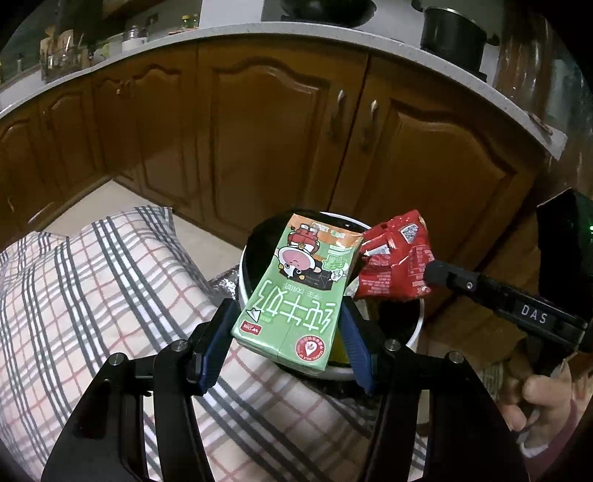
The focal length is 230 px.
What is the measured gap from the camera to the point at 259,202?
683mm

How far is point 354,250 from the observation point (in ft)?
0.42

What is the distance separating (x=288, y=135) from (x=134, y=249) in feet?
1.38

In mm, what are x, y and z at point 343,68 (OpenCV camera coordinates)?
(114, -349, 347)

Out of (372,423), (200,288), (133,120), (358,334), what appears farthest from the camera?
(133,120)

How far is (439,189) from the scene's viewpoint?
412 mm

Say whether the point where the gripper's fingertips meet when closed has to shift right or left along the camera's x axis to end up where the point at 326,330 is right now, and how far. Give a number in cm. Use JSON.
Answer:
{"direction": "right", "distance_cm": 1.9}

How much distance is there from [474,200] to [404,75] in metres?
0.30

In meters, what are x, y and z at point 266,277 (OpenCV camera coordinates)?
(-0.010, 0.017, 0.118)

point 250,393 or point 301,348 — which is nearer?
point 301,348

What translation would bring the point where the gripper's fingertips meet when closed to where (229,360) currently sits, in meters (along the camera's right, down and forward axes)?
(-0.046, 0.061, 0.037)

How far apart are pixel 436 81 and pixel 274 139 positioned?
15.72 inches

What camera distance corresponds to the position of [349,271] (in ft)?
0.41

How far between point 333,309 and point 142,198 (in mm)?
1241

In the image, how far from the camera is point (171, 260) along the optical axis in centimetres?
23.0

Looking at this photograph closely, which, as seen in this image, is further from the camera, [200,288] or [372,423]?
[200,288]

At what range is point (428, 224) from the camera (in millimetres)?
474

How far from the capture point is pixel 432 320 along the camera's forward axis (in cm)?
66.4

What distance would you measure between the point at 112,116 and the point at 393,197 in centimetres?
122.1

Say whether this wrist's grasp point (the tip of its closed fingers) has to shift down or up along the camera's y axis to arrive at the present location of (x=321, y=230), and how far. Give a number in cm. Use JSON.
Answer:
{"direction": "up", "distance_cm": 4.3}

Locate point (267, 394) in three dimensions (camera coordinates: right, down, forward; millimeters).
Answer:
(-14, 117, 151)

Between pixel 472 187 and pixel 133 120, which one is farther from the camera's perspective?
pixel 133 120

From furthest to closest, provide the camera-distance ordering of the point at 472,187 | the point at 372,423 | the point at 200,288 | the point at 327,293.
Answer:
the point at 472,187, the point at 200,288, the point at 372,423, the point at 327,293

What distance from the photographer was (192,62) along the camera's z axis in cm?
45.2

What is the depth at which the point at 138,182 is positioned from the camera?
966mm

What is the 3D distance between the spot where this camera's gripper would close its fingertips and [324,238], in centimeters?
4.5

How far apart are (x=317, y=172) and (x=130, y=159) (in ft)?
3.05
